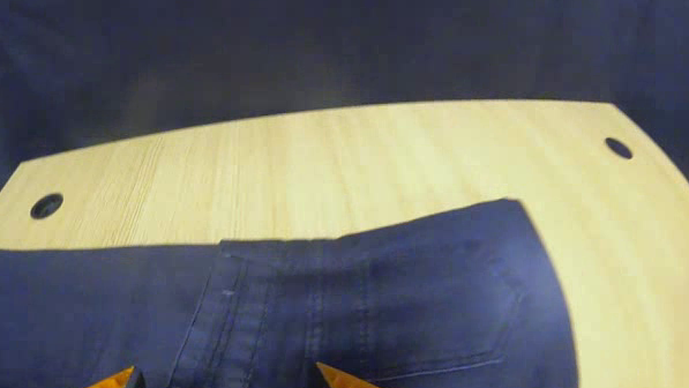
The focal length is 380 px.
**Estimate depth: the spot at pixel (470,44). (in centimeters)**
Approx. 48.2 centimeters.

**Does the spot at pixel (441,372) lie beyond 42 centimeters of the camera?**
Nope.

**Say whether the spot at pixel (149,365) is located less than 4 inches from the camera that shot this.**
Nope.

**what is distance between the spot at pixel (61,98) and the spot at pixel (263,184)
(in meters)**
Approx. 0.404 meters.

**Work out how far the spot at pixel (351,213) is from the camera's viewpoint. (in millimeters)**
Approx. 391 millimeters.

